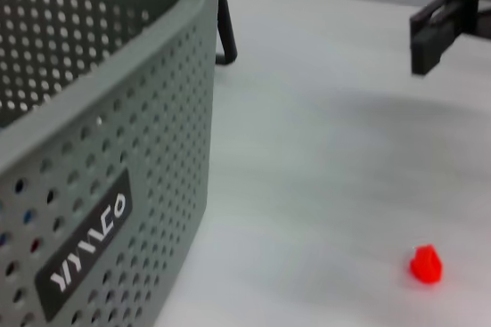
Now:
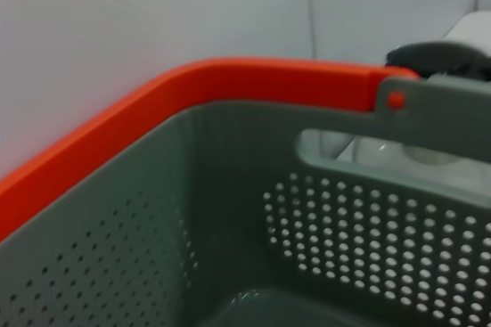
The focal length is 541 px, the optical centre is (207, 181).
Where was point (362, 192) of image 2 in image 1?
[35, 0]
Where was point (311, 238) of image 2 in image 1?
[1, 65]
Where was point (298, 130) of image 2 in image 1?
out of view
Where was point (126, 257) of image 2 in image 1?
out of view
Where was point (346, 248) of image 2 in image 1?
[31, 70]
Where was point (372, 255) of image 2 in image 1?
[53, 72]
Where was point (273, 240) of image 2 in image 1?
out of view
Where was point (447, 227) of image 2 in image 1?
[102, 22]
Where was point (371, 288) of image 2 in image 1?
hidden
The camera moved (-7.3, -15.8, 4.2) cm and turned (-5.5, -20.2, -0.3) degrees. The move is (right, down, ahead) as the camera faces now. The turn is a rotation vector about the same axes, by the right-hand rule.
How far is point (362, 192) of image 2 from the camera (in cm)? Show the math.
Same point in image 1: (35, 0)
Lens distortion: small
With the camera's turn undone = (35, 0) rotated by (5.5, 20.2, 0.3) degrees = (230, -50)
Disparity in y = -50 - 192 = -242 px
Pixels from centre = -50 - 181 = -231 px
Depth = (focal length * move down - pixels from centre * move ahead) / disparity = (541 * (-15.8) - (-231) * 4.2) / (-242) = (-8547.8 - (-970.2)) / (-242) = -7577.6 / (-242) = 31.3 cm
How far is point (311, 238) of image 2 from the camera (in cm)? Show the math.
Same point in image 1: (1, 65)
Lens distortion: small
With the camera's turn undone = (1, 65) rotated by (5.5, 20.2, 0.3) degrees = (199, 18)
Disparity in y = 18 - 238 = -220 px
Pixels from centre = 18 - 181 = -163 px
Depth = (focal length * move down - pixels from centre * move ahead) / disparity = (541 * (-15.8) - (-163) * 4.2) / (-220) = (-8547.8 - (-684.6)) / (-220) = -7863.2 / (-220) = 35.7 cm
